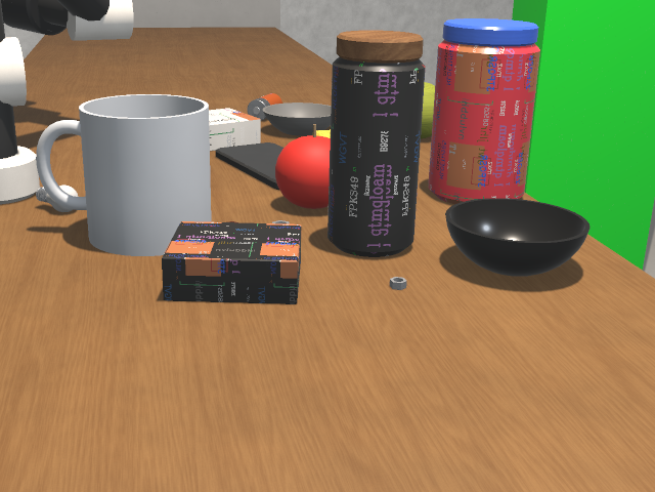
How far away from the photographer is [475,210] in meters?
0.611

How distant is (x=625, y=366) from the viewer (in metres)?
0.450

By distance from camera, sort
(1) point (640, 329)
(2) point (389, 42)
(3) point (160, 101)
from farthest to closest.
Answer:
(3) point (160, 101) → (2) point (389, 42) → (1) point (640, 329)

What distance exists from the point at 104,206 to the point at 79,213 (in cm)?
10.1

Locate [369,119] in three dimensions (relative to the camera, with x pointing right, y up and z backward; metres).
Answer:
(0.028, 0.083, -0.552)

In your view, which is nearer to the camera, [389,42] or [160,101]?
[389,42]

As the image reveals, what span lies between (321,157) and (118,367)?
0.932 ft

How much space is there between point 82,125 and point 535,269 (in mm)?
320

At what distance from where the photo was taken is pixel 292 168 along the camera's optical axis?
2.176 ft

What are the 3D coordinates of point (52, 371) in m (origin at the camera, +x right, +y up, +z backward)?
(-0.141, -0.064, -0.426)

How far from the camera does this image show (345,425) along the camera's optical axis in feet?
1.270

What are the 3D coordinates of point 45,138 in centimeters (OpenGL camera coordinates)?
(-20.2, 7.7, -59.5)

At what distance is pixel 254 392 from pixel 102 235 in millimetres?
225

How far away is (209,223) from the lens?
22.09 inches

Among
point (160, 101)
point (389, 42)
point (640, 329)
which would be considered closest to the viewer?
point (640, 329)

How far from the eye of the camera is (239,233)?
1.789 ft

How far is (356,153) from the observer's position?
0.563 m

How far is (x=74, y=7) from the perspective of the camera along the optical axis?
0.825 meters

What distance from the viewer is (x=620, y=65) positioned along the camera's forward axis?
187.9cm

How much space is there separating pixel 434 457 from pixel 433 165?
0.392 meters

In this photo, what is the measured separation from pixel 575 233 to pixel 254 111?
52.4 centimetres
